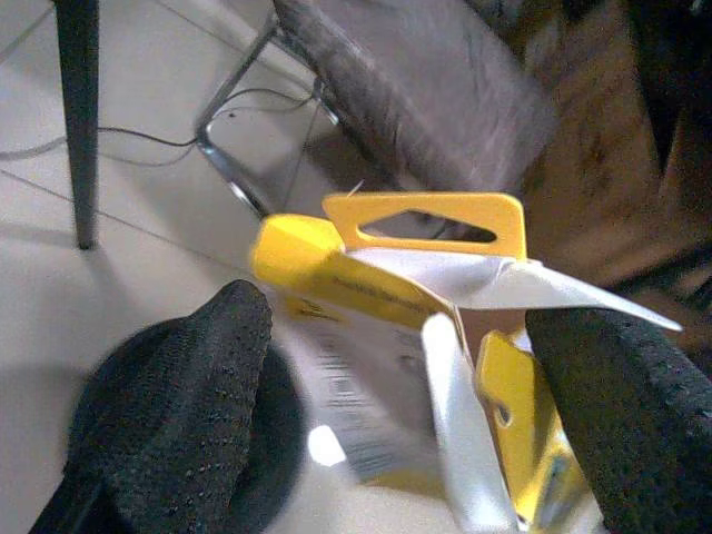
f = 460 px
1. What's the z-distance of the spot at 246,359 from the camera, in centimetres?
approximately 8.5 cm
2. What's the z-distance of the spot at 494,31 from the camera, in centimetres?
approximately 82.0 cm
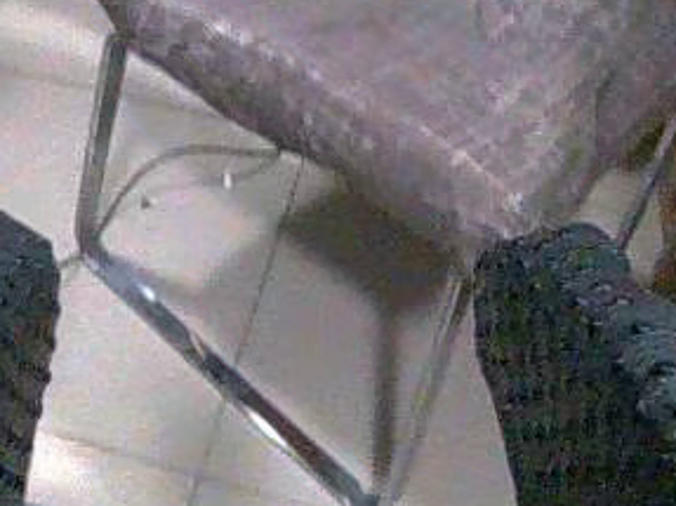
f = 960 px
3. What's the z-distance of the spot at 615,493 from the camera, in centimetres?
approximately 7.9 cm
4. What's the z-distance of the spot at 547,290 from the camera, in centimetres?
approximately 9.3 cm
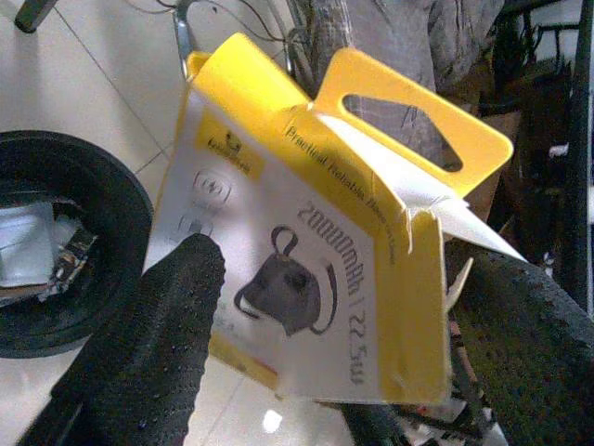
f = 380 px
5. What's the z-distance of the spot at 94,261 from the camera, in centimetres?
approximately 61.6 cm
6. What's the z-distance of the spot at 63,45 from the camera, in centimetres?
approximately 66.9 cm
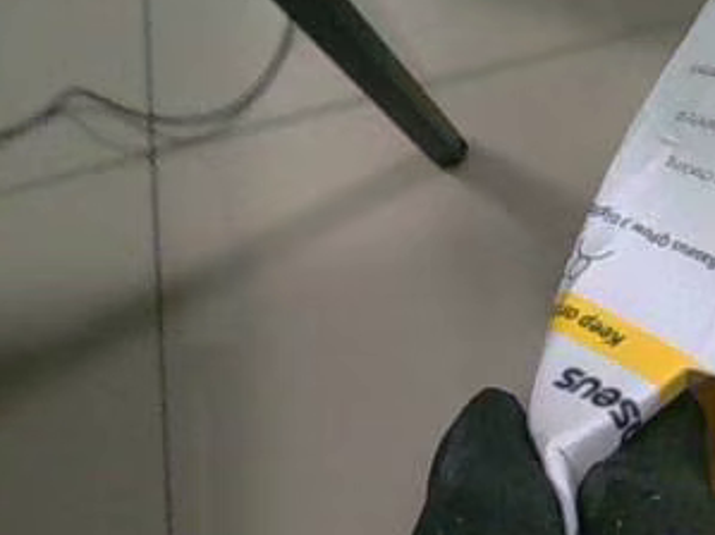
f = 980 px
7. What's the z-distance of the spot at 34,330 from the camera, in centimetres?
approximately 87.4 cm
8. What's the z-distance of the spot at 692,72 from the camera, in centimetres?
approximately 11.3 cm
